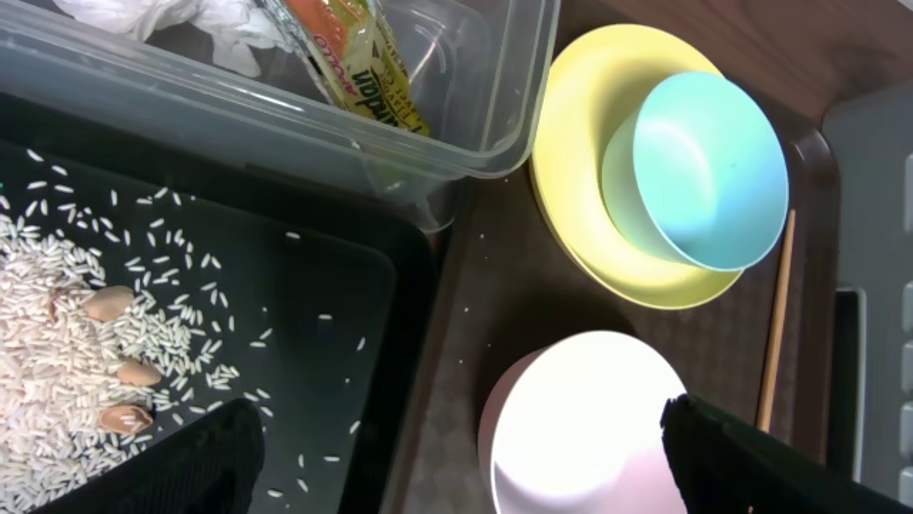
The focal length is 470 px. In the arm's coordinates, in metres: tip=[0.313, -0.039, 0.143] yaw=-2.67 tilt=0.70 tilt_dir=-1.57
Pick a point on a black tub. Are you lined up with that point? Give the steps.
Black tub: pixel (328, 314)
Where the gripper would land if it went straight down: (350, 368)
Error right in the picture ~ -0.011 m
Error up in the picture ~ 0.026 m
Picture right, in the arm's axes = (cos(yaw), sin(yaw)) = (cos(-2.67), sin(-2.67)) = (-0.891, -0.454)
Picture up, in the arm's axes = (-sin(yaw), cos(yaw)) = (0.454, -0.891)
Move = error right * picture right + error up * picture up = -0.011 * (-0.891, -0.454) + 0.026 * (0.454, -0.891) = (0.022, -0.018) m
Goal = tip + move = (0.313, -0.039) + (0.022, -0.018) = (0.335, -0.057) m
Distance to move = sqrt(0.022**2 + (-0.018)**2) = 0.028 m
Lined up (within 0.02 m)? 0.028 >= 0.02, so no
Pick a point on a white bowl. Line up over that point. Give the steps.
White bowl: pixel (585, 414)
Where the gripper would land if it went straight down: (350, 368)
Error right in the picture ~ 0.135 m
Error up in the picture ~ -0.028 m
Picture right, in the arm's axes = (cos(yaw), sin(yaw)) = (cos(-2.67), sin(-2.67)) = (-0.891, -0.454)
Picture up, in the arm's axes = (-sin(yaw), cos(yaw)) = (0.454, -0.891)
Move = error right * picture right + error up * picture up = 0.135 * (-0.891, -0.454) + (-0.028) * (0.454, -0.891) = (-0.133, -0.036) m
Goal = tip + move = (0.313, -0.039) + (-0.133, -0.036) = (0.180, -0.075) m
Distance to move = sqrt((-0.133)**2 + (-0.036)**2) = 0.138 m
Already lined up (within 0.02 m)? 0.138 >= 0.02, so no
